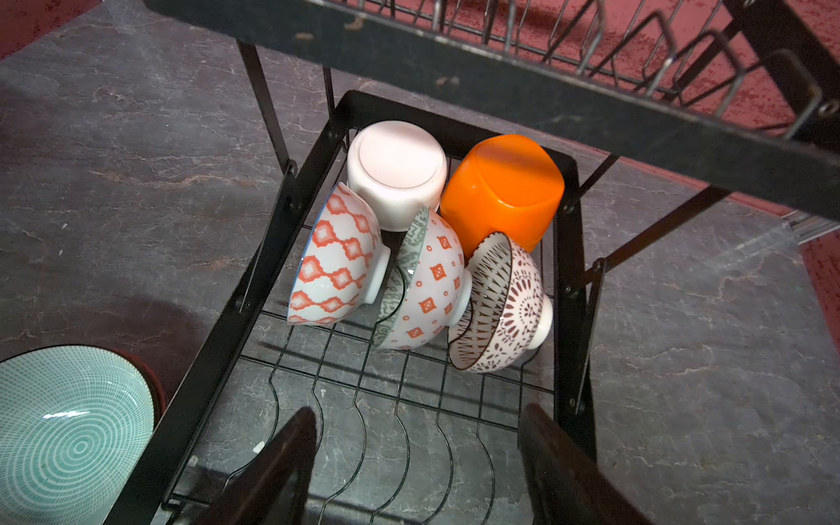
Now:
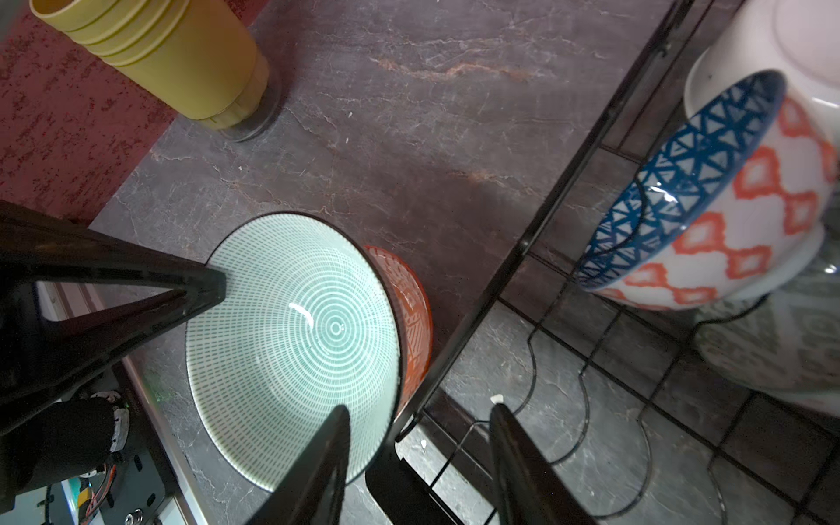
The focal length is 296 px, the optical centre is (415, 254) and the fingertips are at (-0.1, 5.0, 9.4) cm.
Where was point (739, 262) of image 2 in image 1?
[336, 279]
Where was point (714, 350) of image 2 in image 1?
[379, 336]
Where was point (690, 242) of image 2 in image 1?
[307, 274]
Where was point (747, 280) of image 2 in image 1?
[352, 288]
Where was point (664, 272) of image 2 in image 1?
[306, 295]
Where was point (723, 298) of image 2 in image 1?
[354, 302]
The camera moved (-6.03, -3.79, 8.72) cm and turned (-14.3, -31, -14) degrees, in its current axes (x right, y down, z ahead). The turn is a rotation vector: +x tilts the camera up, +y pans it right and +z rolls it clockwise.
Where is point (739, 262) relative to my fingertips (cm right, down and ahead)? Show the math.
Same point in image 1: (336, 279)
Lens distortion: small
Corrected for the turn = (336, 279) rotated by (14.3, 31, 14) degrees = (505, 203)
Parallax in x = 505 - 739 = -234 px
Pixels from centre = 505 - 415 = 90 px
Depth = (focal length · move right - pixels from centre · move ahead) / parallax = (296 · (-6.03) - 90 · 8.72) / (-234) = (-1784.88 - 784.8) / (-234) = -2569.68 / (-234) = 11.0 cm
Right of the camera = (x - centre x) · depth / focal length = (739 - 415) · 11.0 / 296 = 12.0 cm
Down from the camera = (y - centre y) · depth / focal length = (262 - 254) · 11.0 / 296 = 0.3 cm
Offset = (right, down, depth) - fingertips = (12.0, 0.3, 11.0) - (-0.1, 5.0, 9.4) = (12.1, -4.7, 1.6) cm
Between the fingers? no
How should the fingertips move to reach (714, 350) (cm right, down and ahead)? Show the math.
Same point in image 1: (379, 336)
Lens distortion: small
Corrected for the turn = (379, 336) rotated by (14.3, 31, 14) degrees = (534, 271)
Parallax in x = 534 - 714 = -180 px
Pixels from centre = 534 - 415 = 119 px
Depth = (focal length · move right - pixels from centre · move ahead) / parallax = (296 · (-6.03) - 119 · 8.72) / (-180) = (-1784.88 - 1037.68) / (-180) = -2822.56 / (-180) = 15.7 cm
Right of the camera ≈ 15.9 cm
Down from the camera ≈ 4.8 cm
Offset = (right, down, depth) - fingertips = (15.9, 4.8, 15.7) - (-0.1, 5.0, 9.4) = (16.0, -0.2, 6.3) cm
Between the fingers? no
